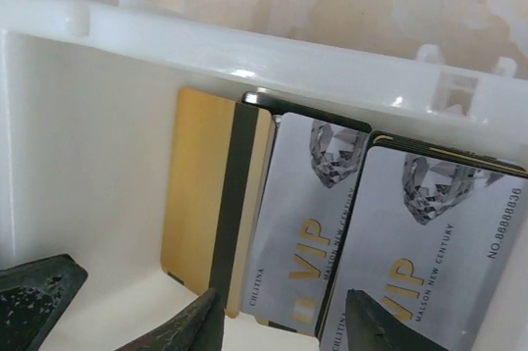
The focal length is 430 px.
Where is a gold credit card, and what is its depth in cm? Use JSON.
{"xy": [223, 129], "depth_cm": 16.8}
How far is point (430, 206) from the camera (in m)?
0.14
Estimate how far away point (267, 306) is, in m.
0.18
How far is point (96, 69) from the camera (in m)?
0.14
